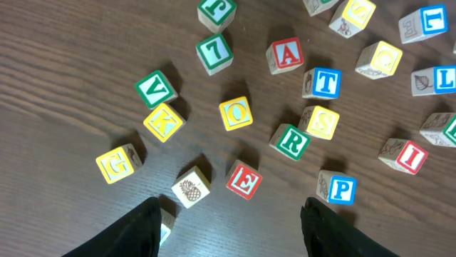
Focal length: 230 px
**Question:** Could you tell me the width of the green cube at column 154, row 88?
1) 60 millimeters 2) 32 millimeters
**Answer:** 2

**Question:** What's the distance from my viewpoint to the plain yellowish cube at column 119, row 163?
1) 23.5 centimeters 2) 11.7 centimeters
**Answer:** 1

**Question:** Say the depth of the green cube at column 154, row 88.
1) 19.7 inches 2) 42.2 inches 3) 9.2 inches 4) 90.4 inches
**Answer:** 3

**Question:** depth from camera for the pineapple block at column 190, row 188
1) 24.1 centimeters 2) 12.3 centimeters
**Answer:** 1

